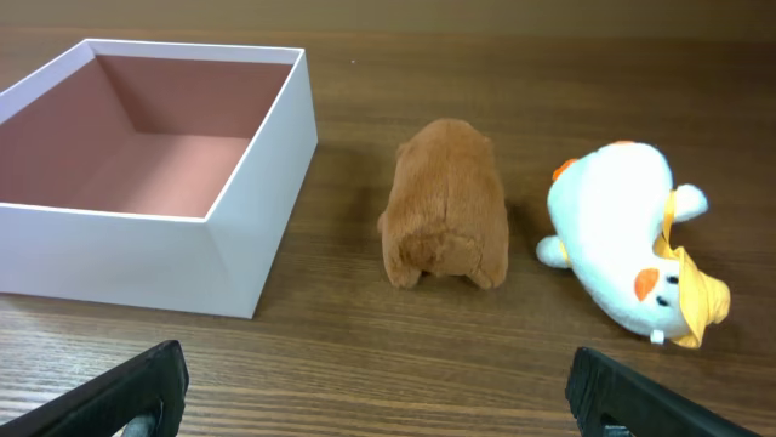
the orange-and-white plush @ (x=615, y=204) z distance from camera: 238 mm
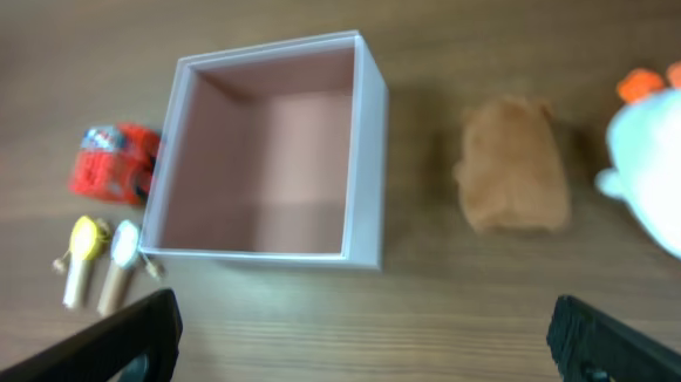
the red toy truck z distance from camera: 411 mm
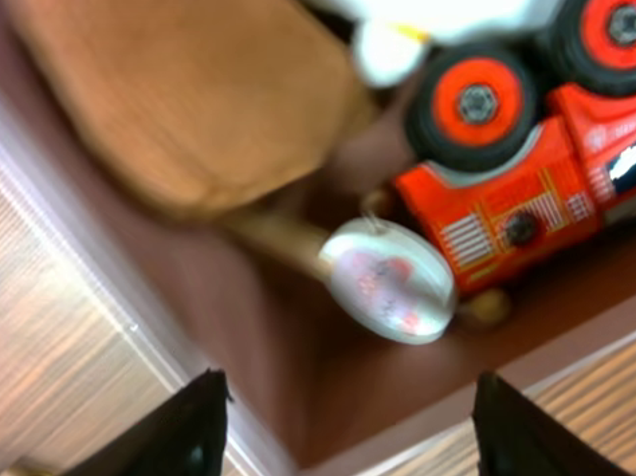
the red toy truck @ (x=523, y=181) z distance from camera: 127 mm
